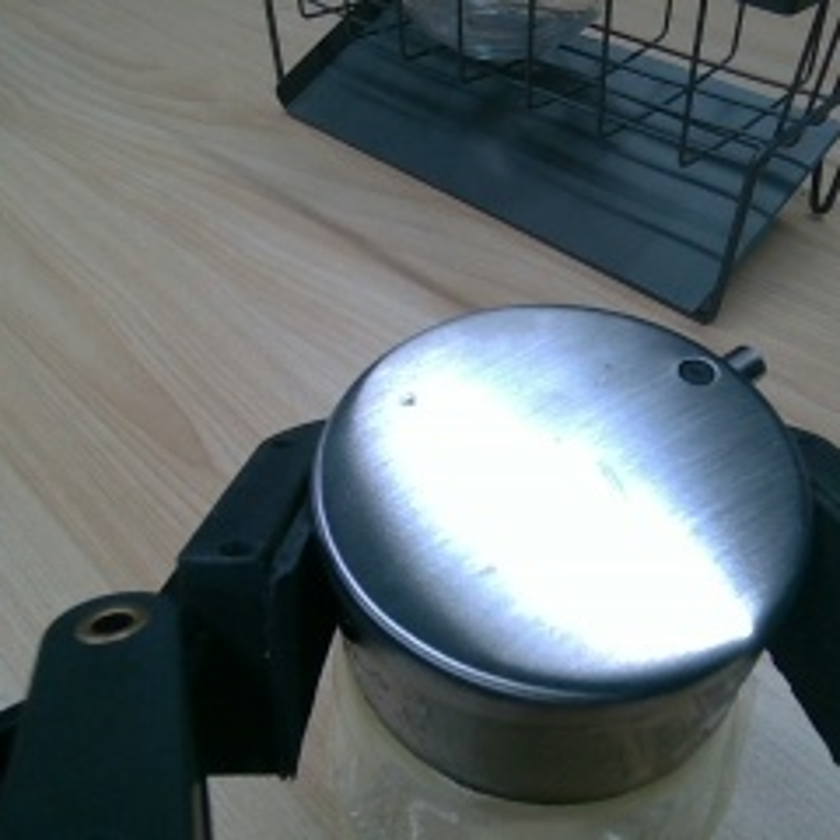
Operator: Tell me the width of the shiny steel lid at 565,491 in the real world.
Robot: approximately 0.045 m
